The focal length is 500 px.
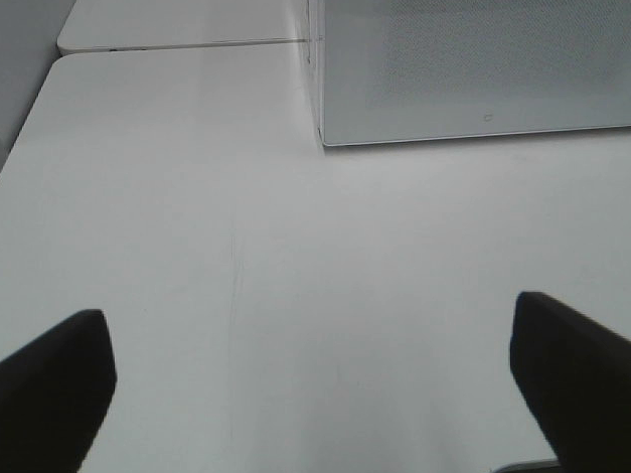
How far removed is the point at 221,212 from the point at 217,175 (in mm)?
55

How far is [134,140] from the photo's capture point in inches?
22.33

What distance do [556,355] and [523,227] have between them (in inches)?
15.57

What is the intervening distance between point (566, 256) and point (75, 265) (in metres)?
0.44

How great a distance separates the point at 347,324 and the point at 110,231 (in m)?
0.25

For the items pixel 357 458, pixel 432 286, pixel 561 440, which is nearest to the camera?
pixel 561 440

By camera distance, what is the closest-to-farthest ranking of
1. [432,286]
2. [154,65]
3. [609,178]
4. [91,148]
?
[432,286]
[609,178]
[91,148]
[154,65]

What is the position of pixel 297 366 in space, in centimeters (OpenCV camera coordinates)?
(-1.4, 10.0, 38.9)

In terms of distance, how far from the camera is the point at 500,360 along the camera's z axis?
1.276 feet

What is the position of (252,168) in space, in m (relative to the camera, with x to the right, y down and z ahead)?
(-0.068, -0.073, 0.533)

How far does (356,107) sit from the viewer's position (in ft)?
1.59

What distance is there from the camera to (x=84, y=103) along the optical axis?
616 millimetres

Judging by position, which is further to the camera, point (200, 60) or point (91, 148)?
point (200, 60)

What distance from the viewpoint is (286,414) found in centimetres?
36.6

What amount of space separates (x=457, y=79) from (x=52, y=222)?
417mm

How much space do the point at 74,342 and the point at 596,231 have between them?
0.48 m

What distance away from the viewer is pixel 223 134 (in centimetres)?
57.1

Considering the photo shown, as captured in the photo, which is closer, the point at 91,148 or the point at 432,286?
the point at 432,286

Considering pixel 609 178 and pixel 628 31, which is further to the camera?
pixel 609 178

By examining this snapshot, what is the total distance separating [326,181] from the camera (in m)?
0.52

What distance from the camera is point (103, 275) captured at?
0.45 m

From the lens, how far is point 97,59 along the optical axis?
26.79 inches

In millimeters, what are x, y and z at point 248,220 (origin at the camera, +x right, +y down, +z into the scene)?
(-66, -15, 485)
